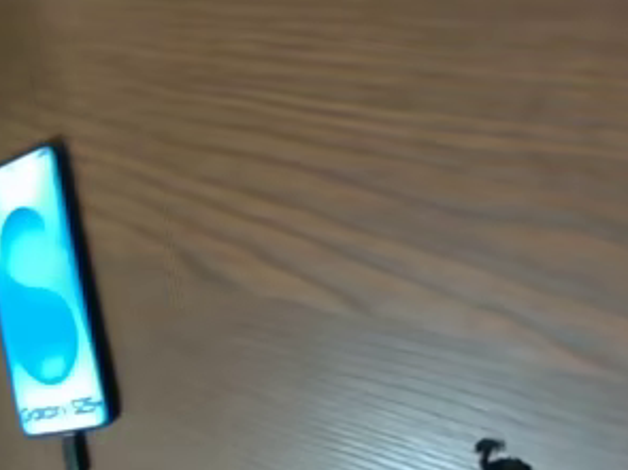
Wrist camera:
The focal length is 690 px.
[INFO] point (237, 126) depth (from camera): 12.9 inches
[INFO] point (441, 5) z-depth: 11.1 inches
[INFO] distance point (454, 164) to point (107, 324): 8.0 inches
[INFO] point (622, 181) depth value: 9.9 inches
